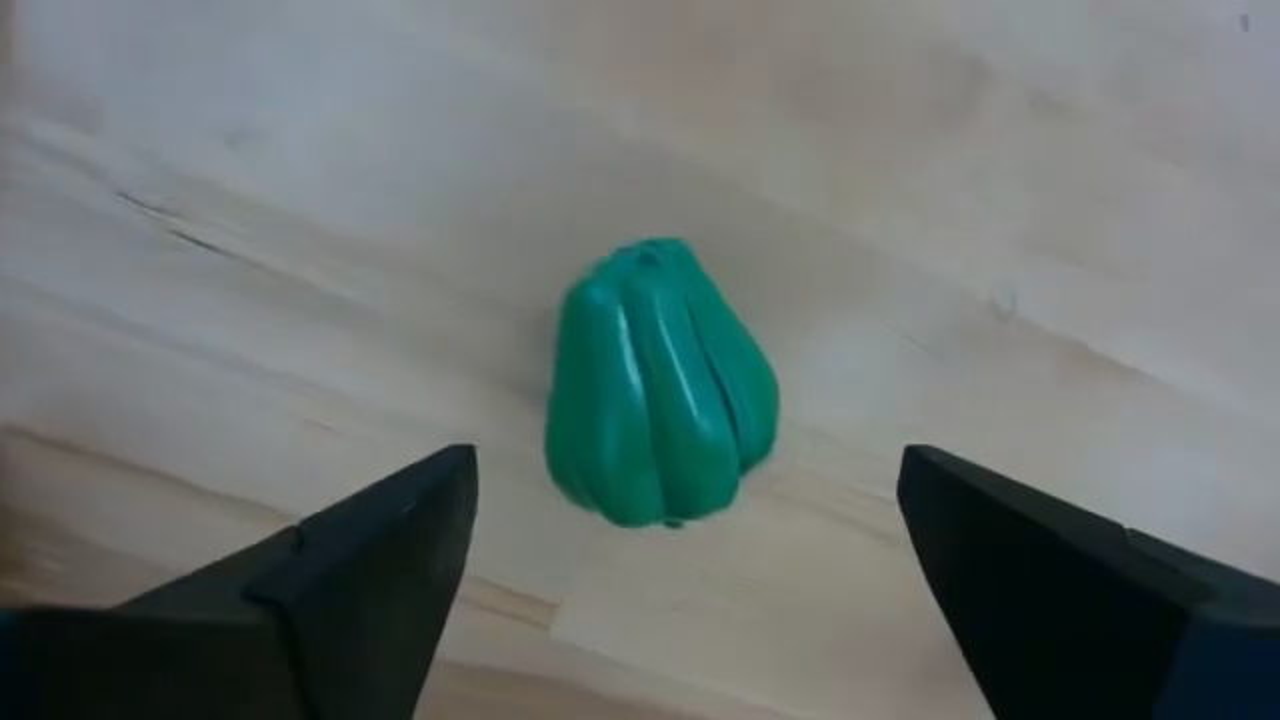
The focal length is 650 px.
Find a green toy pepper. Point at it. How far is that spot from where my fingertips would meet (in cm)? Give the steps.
Where the fingertips would meet: pixel (705, 478), depth: about 11.0 cm
Green toy pepper: pixel (665, 389), depth: about 11.4 cm
Forward = object depth - fingertip depth = 11.4 - 11.0 = 0.4 cm
Right of the fingertips: about -0.7 cm
Down from the fingertips: about -1.5 cm
Straight-line distance = sqrt(forward^2 + right^2 + down^2) = sqrt(0.4^2 + (-0.7)^2 + (-1.5)^2) = 1.7 cm
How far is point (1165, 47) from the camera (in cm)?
13.7
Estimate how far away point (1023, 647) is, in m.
0.079
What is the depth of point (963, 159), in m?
0.142
